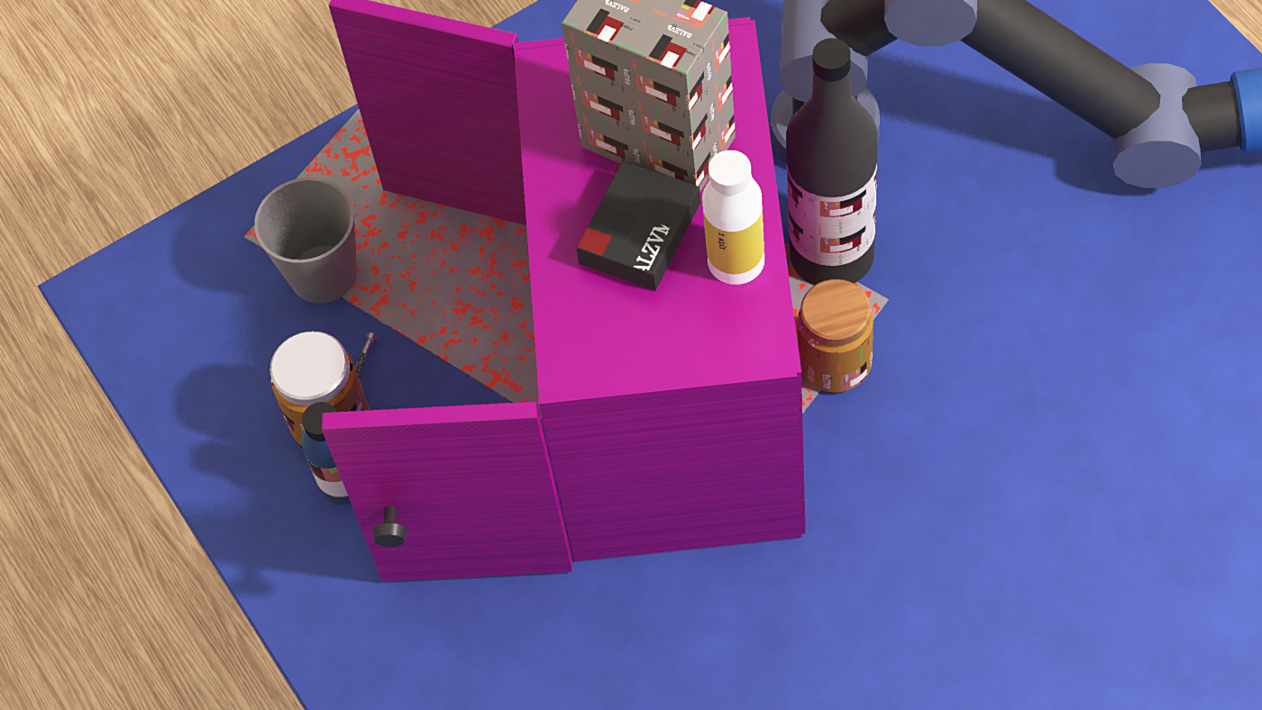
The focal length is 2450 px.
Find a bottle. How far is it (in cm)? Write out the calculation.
Position in the image: (831, 175)
Opposite edges: (787, 161), (876, 161)
Span in the image = 876 - 787 = 89 px
Physical span ≈ 7.4 cm
Distance = focal length * physical span / span in the image = 2450 * 7.4 / 89 = 203.7 cm
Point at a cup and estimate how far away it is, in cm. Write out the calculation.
Position in the image: (310, 233)
Opposite edges: (279, 186), (352, 286)
Span in the image = sqrt((352 - 279)^2 + (286 - 186)^2) = 124 px
Physical span ≈ 11.0 cm
Distance = focal length * physical span / span in the image = 2450 * 11.0 / 124 = 217.3 cm
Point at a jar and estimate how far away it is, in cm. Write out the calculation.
Position in the image: (314, 377)
Opposite edges: (278, 400), (354, 367)
Span in the image = sqrt((354 - 278)^2 + (400 - 367)^2) = 83 px
Physical span ≈ 6.9 cm
Distance = focal length * physical span / span in the image = 2450 * 6.9 / 83 = 203.7 cm
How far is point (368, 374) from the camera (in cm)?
216.6
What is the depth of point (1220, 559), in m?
2.02
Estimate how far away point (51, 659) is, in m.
3.04
